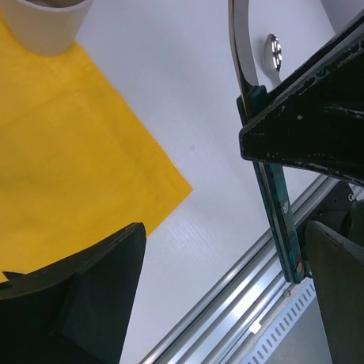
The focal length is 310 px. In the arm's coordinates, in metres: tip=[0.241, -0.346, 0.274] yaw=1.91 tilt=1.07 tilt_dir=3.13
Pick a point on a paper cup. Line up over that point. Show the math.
Paper cup: pixel (44, 22)
Spot straight below the gripper: (114, 224)
Offset right in the image ≈ -0.082 m
Offset up in the image ≈ 0.166 m
Image right, in the arm's axes = (cos(yaw), sin(yaw)) = (cos(1.91), sin(1.91)) = (-0.333, 0.943)
Image up, in the arm's axes = (-sin(yaw), cos(yaw)) = (-0.943, -0.333)
Move = offset right × image right + offset up × image up = -0.082 × (-0.333, 0.943) + 0.166 × (-0.943, -0.333) = (-0.129, -0.133) m
Goal = tip + move = (0.241, -0.346) + (-0.129, -0.133) = (0.112, -0.479) m
Length of the move = √((-0.129)² + (-0.133)²) = 0.185 m
Already lined up (within 0.02 m)? 0.185 ≥ 0.02, so no
